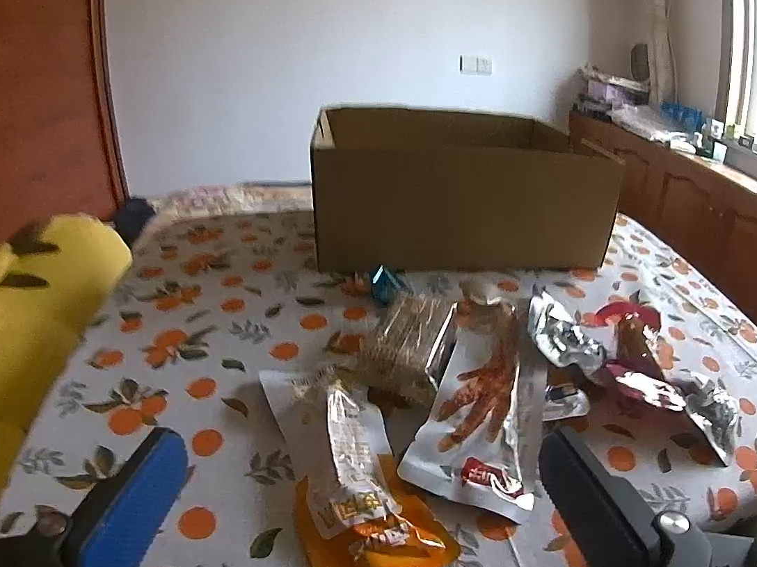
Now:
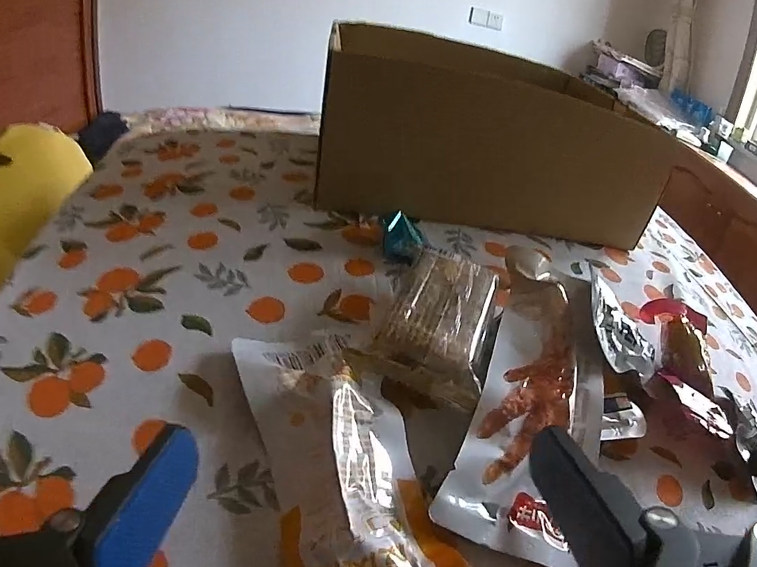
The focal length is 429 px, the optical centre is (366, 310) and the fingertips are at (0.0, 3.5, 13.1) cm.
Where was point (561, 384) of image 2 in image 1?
[504, 378]
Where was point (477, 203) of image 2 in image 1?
[450, 251]
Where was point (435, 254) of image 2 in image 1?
[404, 296]
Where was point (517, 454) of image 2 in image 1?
[466, 430]
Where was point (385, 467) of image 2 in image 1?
[367, 445]
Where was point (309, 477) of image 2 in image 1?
[314, 455]
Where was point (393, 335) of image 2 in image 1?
[369, 355]
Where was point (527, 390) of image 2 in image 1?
[475, 385]
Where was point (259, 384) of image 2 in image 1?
[279, 399]
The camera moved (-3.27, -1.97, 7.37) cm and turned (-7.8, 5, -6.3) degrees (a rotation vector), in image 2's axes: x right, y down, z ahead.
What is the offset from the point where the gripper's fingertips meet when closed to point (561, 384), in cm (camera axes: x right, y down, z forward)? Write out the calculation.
In image 1: (504, 378)
Lens distortion: too large to triangulate
Depth by eye ≈ 18.2 cm
Right of the camera ≈ 9.0 cm
Down from the camera ≈ 3.4 cm
Offset = (right, down, depth) - fingertips = (9.0, 3.4, 18.2) - (0.0, 3.5, 13.1) = (9.0, -0.1, 5.1) cm
Would closing now pinch that exact spot? no
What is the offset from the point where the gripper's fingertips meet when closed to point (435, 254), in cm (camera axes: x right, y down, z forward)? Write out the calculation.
In image 1: (404, 296)
Lens distortion: small
Without the rotation = (404, 296) rotated by (7.8, -5, 6.3) degrees = (371, 239)
Shift in x = 371 - 435 = -64 px
Pixels from centre = 371 - 366 = 5 px
Depth = (focal length * move right - pixels from centre * move ahead) / shift = (429 * (-3.27) - 5 * 7.37) / (-64) = (-1402.83 - 36.85) / (-64) = -1439.68 / (-64) = 22.5 cm
Right of the camera = (x - centre x) * depth / focal length = (435 - 366) * 22.5 / 429 = 3.6 cm
Down from the camera = (y - centre y) * depth / focal length = (254 - 310) * 22.5 / 429 = -2.9 cm
Offset = (right, down, depth) - fingertips = (3.6, -2.9, 22.5) - (0.0, 3.5, 13.1) = (3.6, -6.4, 9.4) cm
Would closing now pinch that exact spot? no
